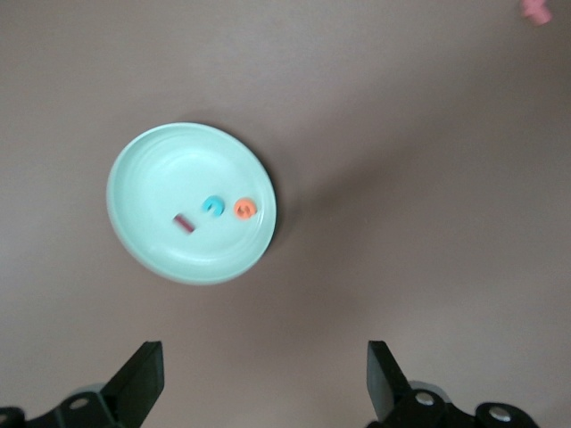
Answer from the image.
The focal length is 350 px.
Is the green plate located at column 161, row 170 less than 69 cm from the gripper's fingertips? yes
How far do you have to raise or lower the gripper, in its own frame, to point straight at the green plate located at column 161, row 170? up 9.6 cm
